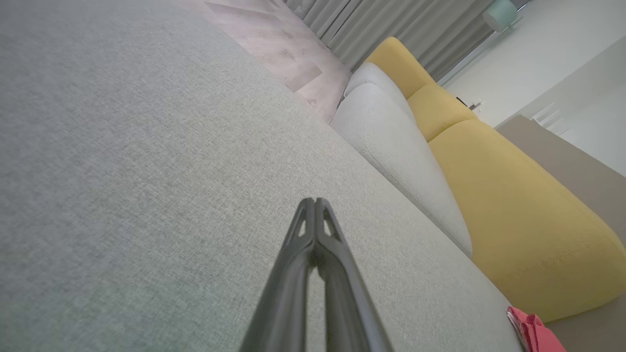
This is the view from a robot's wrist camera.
For this image, determine the depth of the surface at (x=163, y=172). Give it in centimeters. Answer: 15.5 cm
For this image, determine the depth of the surface at (x=400, y=311). Give it in centimeters. Answer: 22.7 cm
For this image, determine the depth of the surface at (x=361, y=285). Give it in centimeters. Answer: 6.5 cm
For this image, determine the depth of the surface at (x=108, y=83). Give it in centimeters. Answer: 16.7 cm
For this image, determine the depth of the surface at (x=181, y=97). Give it in centimeters. Answer: 20.5 cm
For this image, determine the depth of the surface at (x=447, y=57). Give it in centimeters. Answer: 302.6 cm
